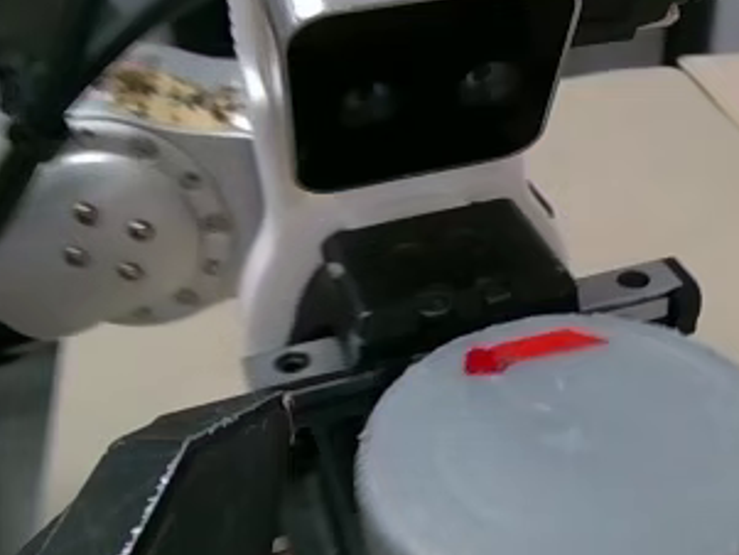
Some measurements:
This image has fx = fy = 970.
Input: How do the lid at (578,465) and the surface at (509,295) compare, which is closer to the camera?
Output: The lid at (578,465)
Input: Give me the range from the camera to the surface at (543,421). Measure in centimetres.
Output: 10 centimetres
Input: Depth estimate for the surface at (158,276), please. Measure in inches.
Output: 10 inches
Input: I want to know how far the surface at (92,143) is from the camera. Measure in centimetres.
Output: 23 centimetres
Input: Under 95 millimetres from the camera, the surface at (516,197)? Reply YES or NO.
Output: NO
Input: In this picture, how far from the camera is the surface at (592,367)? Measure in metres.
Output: 0.11 metres
